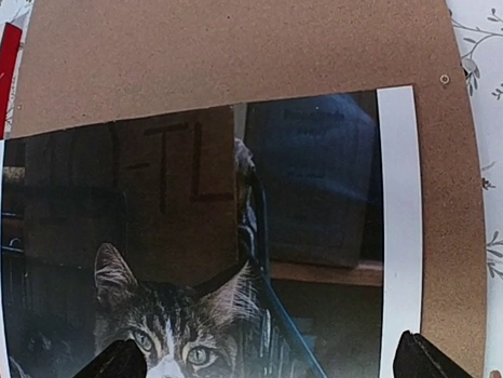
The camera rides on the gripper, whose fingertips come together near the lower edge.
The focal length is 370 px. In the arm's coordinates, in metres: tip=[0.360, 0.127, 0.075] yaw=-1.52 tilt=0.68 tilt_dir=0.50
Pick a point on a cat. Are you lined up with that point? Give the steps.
Cat: pixel (179, 325)
Going straight down, the gripper lands at: (313, 311)
Error right in the picture ~ -0.069 m
Error up in the picture ~ -0.012 m
Picture right, in the arm's axes = (cos(yaw), sin(yaw)) = (cos(-1.52), sin(-1.52)) = (0.051, -0.999)
Picture up, in the arm's axes = (-sin(yaw), cos(yaw)) = (0.999, 0.051)
Move = error right * picture right + error up * picture up = -0.069 * (0.051, -0.999) + (-0.012) * (0.999, 0.051) = (-0.016, 0.068) m
Goal = tip + move = (0.360, 0.127) + (-0.016, 0.068) = (0.344, 0.195) m
Distance to move = sqrt((-0.016)**2 + 0.068**2) = 0.070 m
Lined up (within 0.02 m)? 0.070 >= 0.02, so no
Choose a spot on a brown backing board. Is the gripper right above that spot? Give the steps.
Brown backing board: pixel (225, 9)
Going straight down, the gripper lands at: (313, 311)
Error right in the picture ~ -0.040 m
Error up in the picture ~ 0.156 m
Picture right, in the arm's axes = (cos(yaw), sin(yaw)) = (cos(-1.52), sin(-1.52)) = (0.051, -0.999)
Picture up, in the arm's axes = (-sin(yaw), cos(yaw)) = (0.999, 0.051)
Move = error right * picture right + error up * picture up = -0.040 * (0.051, -0.999) + 0.156 * (0.999, 0.051) = (0.154, 0.048) m
Goal = tip + move = (0.360, 0.127) + (0.154, 0.048) = (0.514, 0.175) m
Distance to move = sqrt(0.154**2 + 0.048**2) = 0.161 m
Lined up (within 0.02 m)? 0.161 >= 0.02, so no
